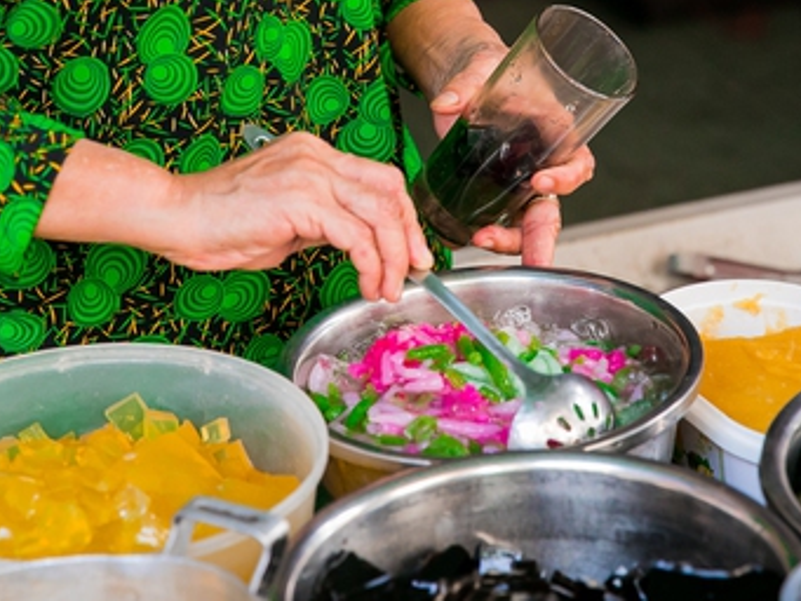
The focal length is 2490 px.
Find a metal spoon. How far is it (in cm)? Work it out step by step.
Location: (536, 390)
Opposite edges: (421, 280), (588, 437)
Size in pixels = sqrt((588 - 421)^2 + (437 - 280)^2) = 229 px
Physical size ≈ 11.1 cm
Distance = focal length * physical size / size in pixels = 2490 * 11.1 / 229 = 120.7 cm
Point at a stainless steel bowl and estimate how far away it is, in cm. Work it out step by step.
Location: (492, 301)
Opposite edges: (285, 372), (698, 339)
Size in pixels = sqrt((698 - 285)^2 + (372 - 339)^2) = 414 px
Physical size ≈ 21.7 cm
Distance = focal length * physical size / size in pixels = 2490 * 21.7 / 414 = 130.5 cm
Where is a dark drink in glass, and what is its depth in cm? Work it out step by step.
Location: (524, 123)
Opposite edges: (433, 226), (607, 29)
Size in pixels = sqrt((607 - 433)^2 + (226 - 29)^2) = 263 px
Physical size ≈ 13.8 cm
Distance = focal length * physical size / size in pixels = 2490 * 13.8 / 263 = 130.7 cm
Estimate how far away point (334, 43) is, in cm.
139.9
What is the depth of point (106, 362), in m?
1.237
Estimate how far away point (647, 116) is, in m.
3.263
